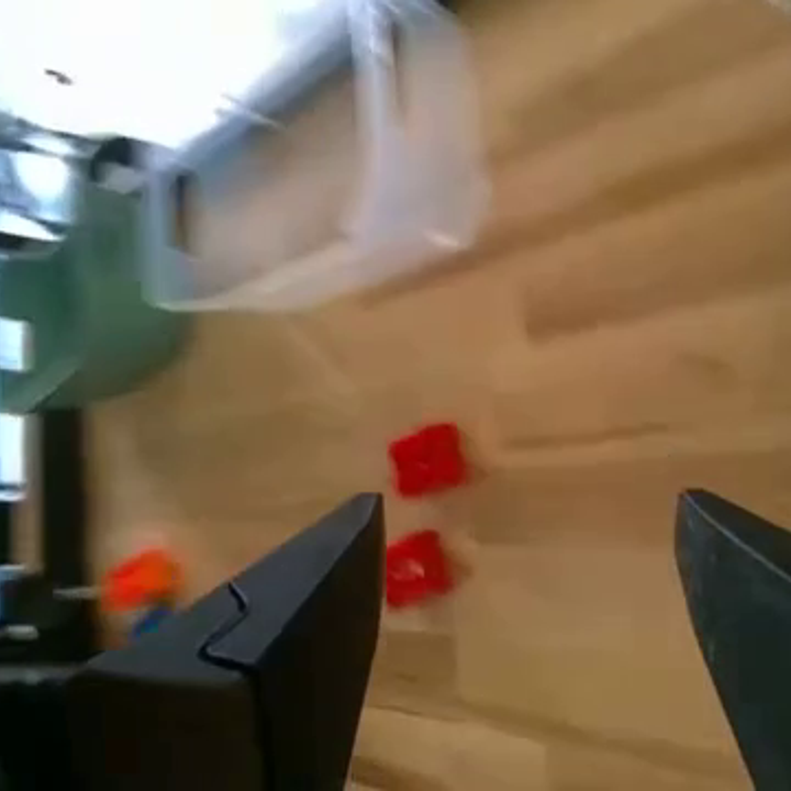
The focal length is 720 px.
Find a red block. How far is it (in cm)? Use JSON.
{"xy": [416, 559], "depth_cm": 35.1}
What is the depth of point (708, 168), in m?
0.277
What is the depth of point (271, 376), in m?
0.460
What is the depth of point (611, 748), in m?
0.296
